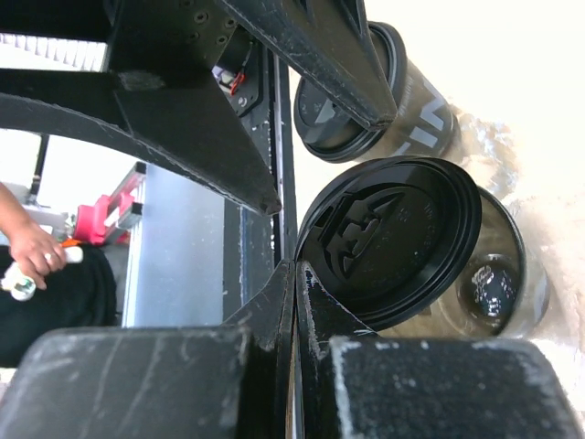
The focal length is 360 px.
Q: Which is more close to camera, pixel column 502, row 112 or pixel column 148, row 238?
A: Pixel column 502, row 112 is closer.
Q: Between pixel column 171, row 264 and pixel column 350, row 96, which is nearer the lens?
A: Pixel column 350, row 96 is nearer the lens.
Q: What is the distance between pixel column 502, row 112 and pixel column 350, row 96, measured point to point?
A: Roughly 0.196 metres.
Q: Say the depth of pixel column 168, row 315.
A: Roughly 0.621 metres.
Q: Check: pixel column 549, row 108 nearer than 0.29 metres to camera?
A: Yes.
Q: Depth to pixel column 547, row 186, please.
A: Somewhere near 0.218 metres.
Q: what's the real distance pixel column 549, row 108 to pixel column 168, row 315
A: It comes to 0.599 metres.
